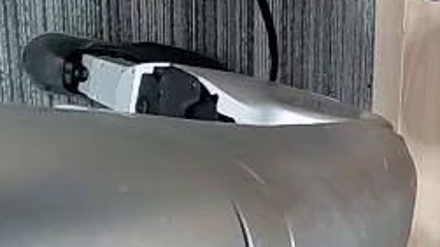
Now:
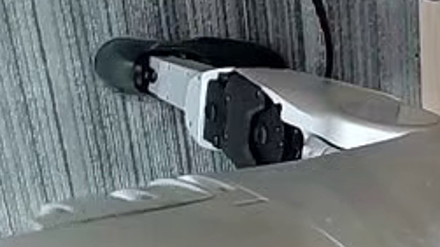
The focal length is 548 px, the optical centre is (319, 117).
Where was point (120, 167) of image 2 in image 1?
hidden
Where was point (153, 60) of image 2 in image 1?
[86, 58]
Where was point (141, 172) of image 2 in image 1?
hidden
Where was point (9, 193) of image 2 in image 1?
out of view
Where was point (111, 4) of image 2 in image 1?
out of view
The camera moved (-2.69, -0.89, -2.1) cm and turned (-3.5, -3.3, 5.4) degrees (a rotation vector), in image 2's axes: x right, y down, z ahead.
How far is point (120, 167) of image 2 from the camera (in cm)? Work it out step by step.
In image 1: hidden, so can't triangulate
Depth by eye ~ 56.8 cm
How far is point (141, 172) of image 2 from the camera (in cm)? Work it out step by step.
In image 1: hidden, so can't triangulate
Depth by eye ~ 57.5 cm
